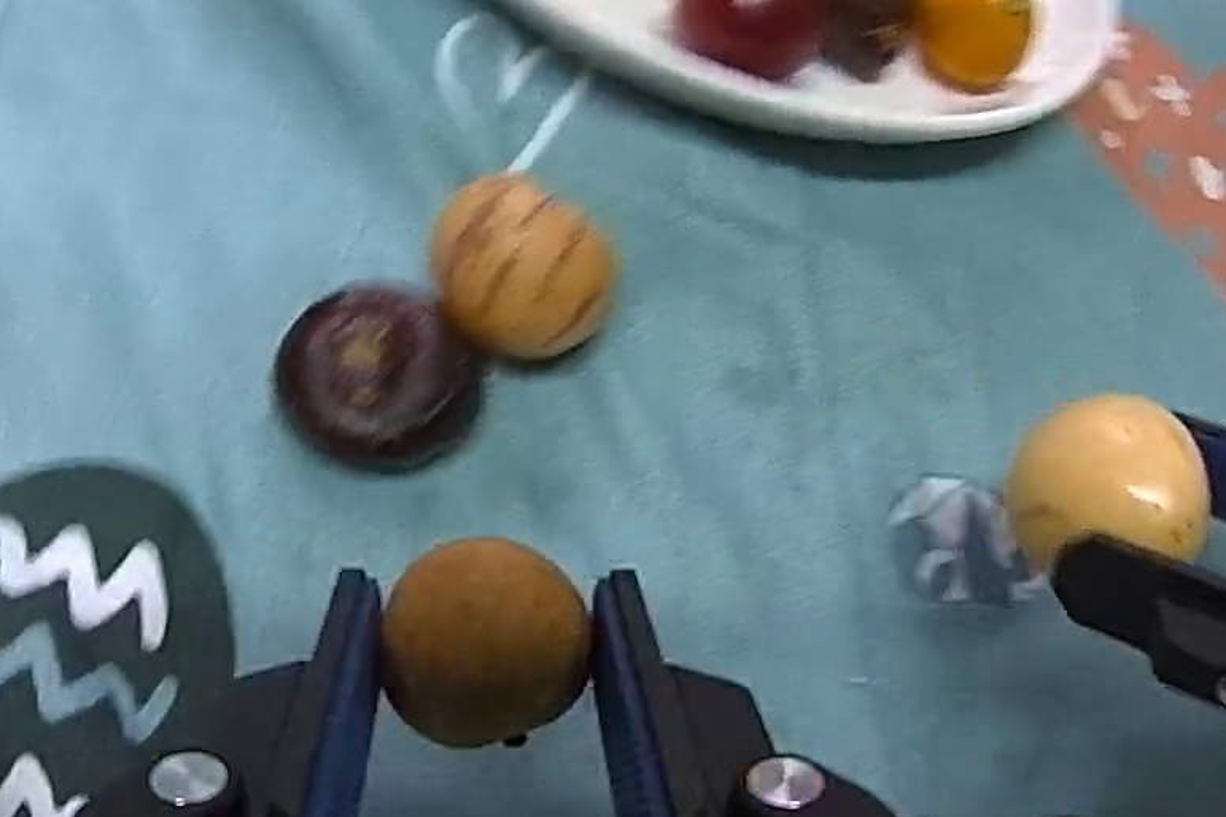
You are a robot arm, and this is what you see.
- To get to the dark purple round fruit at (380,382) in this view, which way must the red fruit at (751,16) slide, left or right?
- Left
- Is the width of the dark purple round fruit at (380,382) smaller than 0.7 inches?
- No
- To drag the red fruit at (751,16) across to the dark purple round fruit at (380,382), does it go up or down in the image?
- Down
